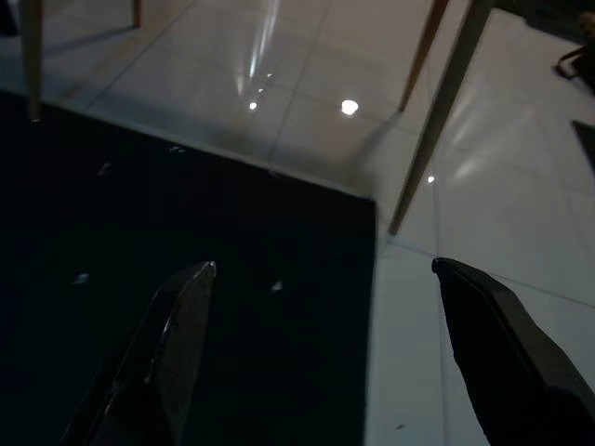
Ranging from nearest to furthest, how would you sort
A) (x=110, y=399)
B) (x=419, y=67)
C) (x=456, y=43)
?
(x=110, y=399) → (x=456, y=43) → (x=419, y=67)

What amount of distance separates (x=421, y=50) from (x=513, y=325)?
129.9 cm

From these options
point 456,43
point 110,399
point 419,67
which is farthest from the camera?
point 419,67

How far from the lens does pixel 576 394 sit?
0.206 feet

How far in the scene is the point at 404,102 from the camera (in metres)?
1.397

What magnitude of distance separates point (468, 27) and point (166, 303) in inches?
31.72

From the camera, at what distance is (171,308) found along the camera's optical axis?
0.080 metres

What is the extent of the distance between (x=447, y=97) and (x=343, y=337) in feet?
1.863

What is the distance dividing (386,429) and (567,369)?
0.809 meters

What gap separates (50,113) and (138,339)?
3.981 ft

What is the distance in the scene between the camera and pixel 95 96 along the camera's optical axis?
1.124 meters

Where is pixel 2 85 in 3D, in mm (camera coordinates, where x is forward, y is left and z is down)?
(1072, 848, -378)

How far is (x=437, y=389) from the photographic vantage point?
0.828 metres

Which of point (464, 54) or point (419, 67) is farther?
point (419, 67)

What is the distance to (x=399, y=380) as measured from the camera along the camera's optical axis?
821 millimetres

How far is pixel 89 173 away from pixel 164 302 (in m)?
1.008

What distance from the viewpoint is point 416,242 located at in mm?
1057

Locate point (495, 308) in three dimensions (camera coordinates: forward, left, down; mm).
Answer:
(80, -42, 19)

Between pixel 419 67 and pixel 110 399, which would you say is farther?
pixel 419 67

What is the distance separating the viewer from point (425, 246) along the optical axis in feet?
3.467

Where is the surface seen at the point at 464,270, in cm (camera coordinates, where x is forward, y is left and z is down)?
(9.6, -4.2, 1.3)

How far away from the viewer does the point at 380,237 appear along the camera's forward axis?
40.83 inches

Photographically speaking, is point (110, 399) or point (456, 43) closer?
point (110, 399)
